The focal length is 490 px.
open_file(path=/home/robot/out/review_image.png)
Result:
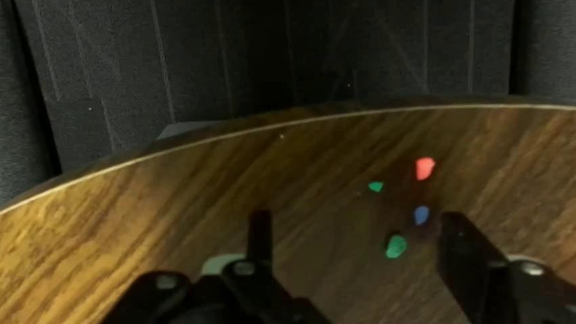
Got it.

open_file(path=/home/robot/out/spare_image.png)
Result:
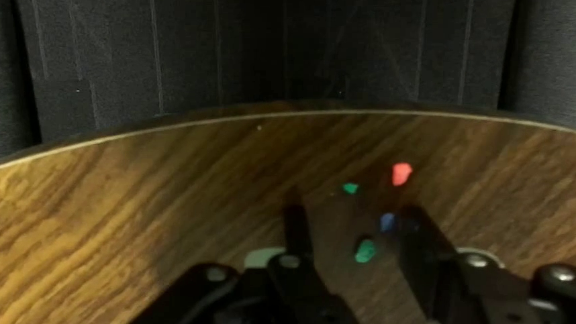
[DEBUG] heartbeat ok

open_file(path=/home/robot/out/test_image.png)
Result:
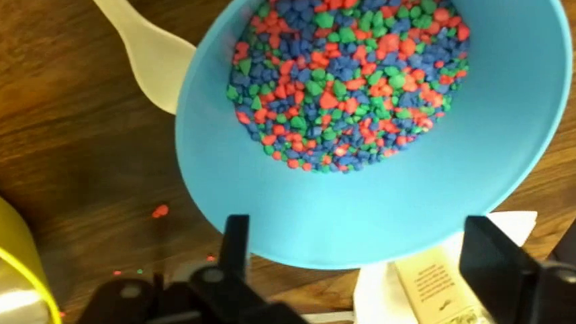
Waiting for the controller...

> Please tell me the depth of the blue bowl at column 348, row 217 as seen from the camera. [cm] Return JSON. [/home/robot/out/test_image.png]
{"result_cm": 28.8}
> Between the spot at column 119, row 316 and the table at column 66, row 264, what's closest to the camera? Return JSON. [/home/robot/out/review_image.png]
{"result": "spot at column 119, row 316"}
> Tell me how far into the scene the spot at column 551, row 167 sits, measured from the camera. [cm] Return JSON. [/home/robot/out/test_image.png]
{"result_cm": 34.3}
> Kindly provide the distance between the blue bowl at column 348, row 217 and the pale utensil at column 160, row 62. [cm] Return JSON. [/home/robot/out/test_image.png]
{"result_cm": 13.5}
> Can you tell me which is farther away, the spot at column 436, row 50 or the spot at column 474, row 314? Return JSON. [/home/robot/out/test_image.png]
{"result": "spot at column 474, row 314"}
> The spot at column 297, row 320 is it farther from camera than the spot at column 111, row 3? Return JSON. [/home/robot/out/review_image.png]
{"result": false}
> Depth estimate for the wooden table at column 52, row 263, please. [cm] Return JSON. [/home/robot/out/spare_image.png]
{"result_cm": 16.7}
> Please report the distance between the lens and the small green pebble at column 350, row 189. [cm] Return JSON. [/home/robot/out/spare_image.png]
{"result_cm": 16.6}
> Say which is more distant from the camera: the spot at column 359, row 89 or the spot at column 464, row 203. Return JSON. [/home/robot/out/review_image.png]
{"result": "spot at column 359, row 89"}
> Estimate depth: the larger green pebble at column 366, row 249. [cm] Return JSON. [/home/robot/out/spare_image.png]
{"result_cm": 17.2}
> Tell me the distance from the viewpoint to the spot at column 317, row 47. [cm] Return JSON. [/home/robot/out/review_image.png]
{"result_cm": 115.9}
